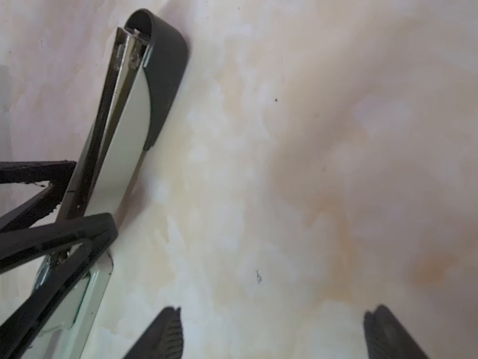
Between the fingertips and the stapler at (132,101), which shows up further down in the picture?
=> the fingertips
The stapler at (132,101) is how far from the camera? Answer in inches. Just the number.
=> 6.4
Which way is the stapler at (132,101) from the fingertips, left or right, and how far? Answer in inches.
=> left: 2.6
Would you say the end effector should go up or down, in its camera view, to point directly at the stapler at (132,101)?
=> up
